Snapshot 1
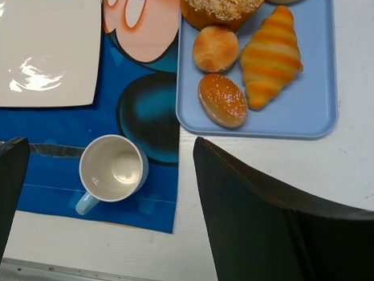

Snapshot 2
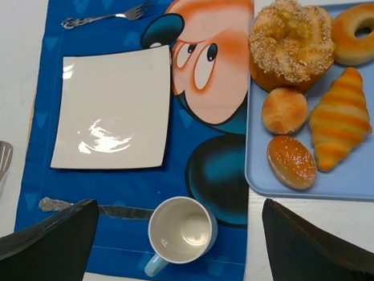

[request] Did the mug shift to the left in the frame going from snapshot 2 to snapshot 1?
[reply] Yes.
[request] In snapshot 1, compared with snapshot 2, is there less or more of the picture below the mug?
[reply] More.
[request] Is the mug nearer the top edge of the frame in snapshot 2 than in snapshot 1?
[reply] No.
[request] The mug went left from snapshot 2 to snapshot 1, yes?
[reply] Yes.
